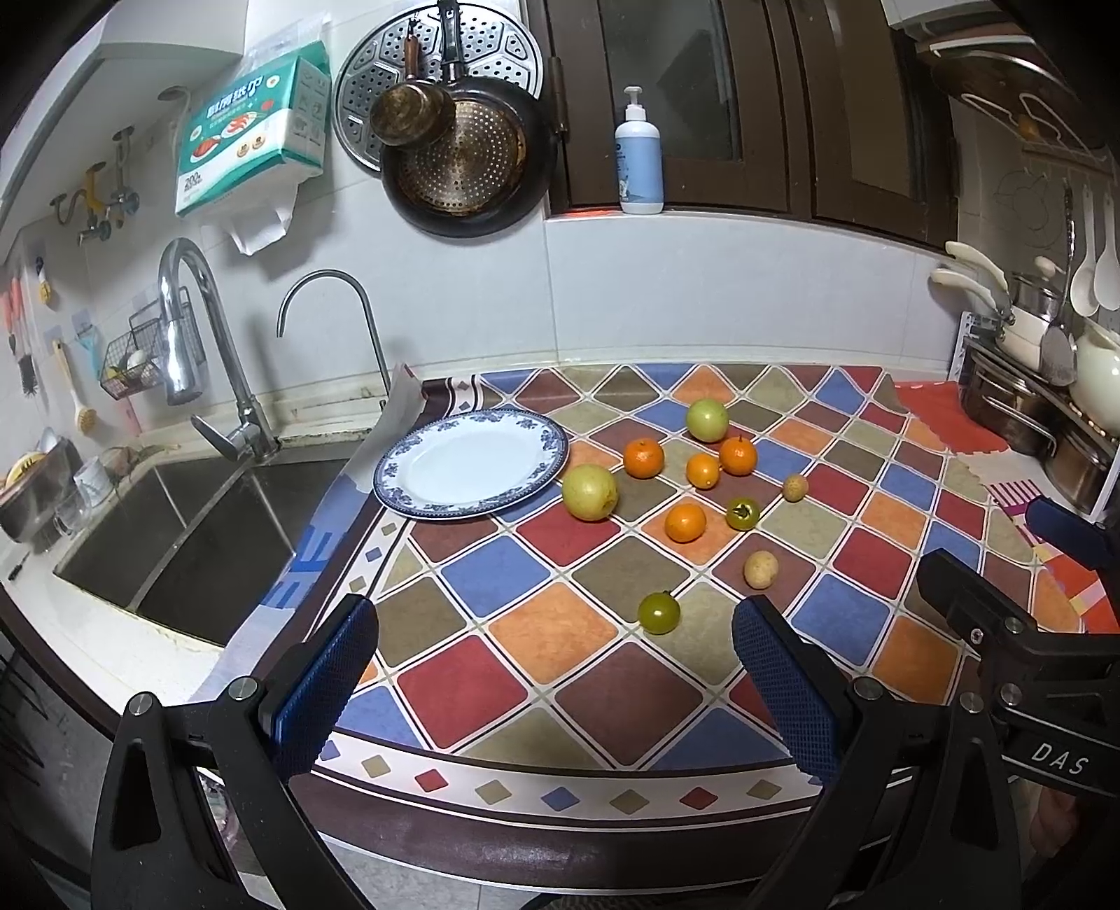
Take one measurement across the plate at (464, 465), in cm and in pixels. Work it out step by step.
Actual size ≈ 21.9 cm
Opposite edges: (374, 481), (567, 448)
Size in pixels = √((567 - 374)² + (481 - 448)²) = 196 px
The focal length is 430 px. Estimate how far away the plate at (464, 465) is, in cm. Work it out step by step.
Distance from the camera = focal length × actual size / size in pixels = 430 × 21.9 / 196 = 48.0 cm
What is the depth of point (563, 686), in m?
0.25
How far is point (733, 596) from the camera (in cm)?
29.4
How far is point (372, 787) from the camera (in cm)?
19.1
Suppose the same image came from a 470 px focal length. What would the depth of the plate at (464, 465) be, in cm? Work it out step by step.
Distance from the camera = focal length × actual size / size in pixels = 470 × 21.9 / 196 = 52.5 cm
